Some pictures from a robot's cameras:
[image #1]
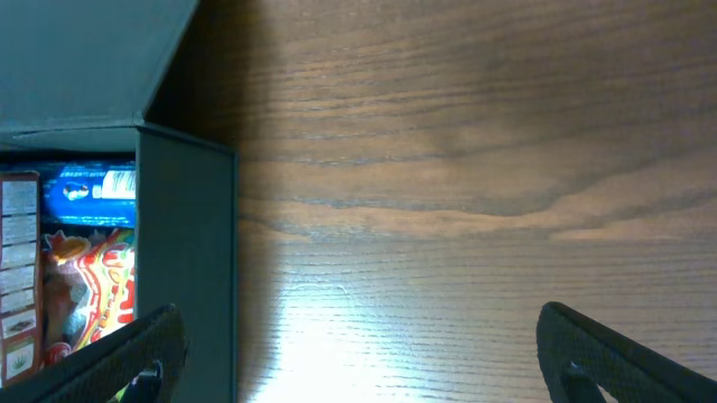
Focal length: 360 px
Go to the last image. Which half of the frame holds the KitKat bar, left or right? left
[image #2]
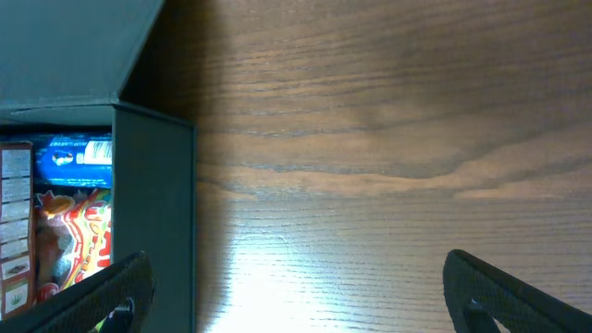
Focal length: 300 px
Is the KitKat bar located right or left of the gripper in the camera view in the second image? left
